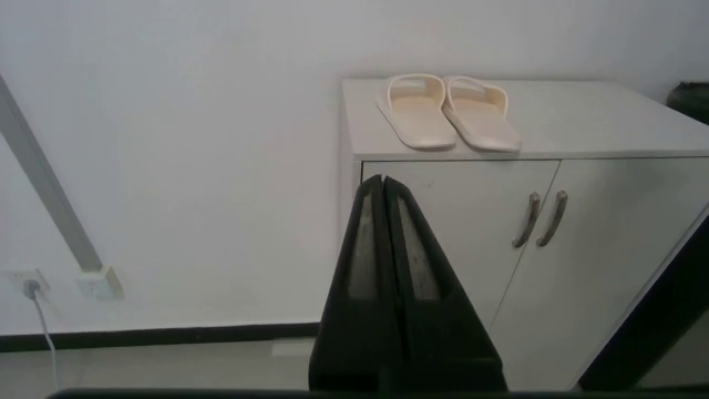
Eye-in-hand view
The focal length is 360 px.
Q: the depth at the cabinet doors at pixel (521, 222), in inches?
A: 16.5
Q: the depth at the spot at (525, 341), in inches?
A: 22.8
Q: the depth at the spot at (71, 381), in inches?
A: 29.6
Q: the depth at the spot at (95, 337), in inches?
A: 30.8
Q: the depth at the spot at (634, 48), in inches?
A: 22.4
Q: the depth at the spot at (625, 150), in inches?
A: 15.0
